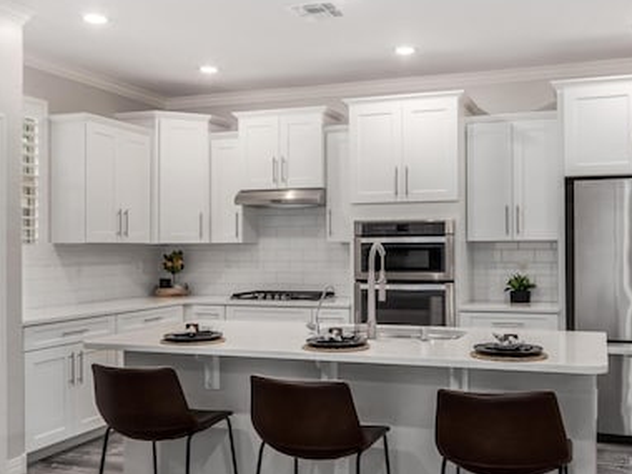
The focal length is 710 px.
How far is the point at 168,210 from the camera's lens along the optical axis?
20.2ft

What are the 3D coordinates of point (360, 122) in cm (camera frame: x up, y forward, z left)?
(90, 563, -35)

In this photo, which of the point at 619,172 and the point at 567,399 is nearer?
the point at 567,399

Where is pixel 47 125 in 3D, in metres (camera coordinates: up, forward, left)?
(0.82, 5.42, 1.98)

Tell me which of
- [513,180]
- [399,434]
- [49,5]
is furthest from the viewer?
[513,180]

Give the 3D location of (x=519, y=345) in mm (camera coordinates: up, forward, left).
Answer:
(-439, 2860, -828)

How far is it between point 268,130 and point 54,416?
275 cm

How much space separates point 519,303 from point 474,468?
10.0 ft

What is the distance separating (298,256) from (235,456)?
3089mm

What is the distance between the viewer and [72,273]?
5.68 meters

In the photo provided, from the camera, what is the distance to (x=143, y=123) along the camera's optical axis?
243 inches

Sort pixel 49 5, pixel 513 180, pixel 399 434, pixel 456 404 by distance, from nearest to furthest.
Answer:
pixel 456 404
pixel 399 434
pixel 49 5
pixel 513 180

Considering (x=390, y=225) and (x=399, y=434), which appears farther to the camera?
(x=390, y=225)

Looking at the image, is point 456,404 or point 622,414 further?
point 622,414

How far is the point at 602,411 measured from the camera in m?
4.77

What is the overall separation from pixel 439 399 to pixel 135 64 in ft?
13.4

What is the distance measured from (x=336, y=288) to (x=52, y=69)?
2.86m

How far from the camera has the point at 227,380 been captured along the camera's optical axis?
3.48 m

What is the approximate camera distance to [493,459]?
2495 millimetres

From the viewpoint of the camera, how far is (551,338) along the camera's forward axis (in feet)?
10.7

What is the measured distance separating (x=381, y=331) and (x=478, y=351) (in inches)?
31.1

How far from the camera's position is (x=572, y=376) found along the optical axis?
9.30 ft

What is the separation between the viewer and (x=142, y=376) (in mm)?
3051
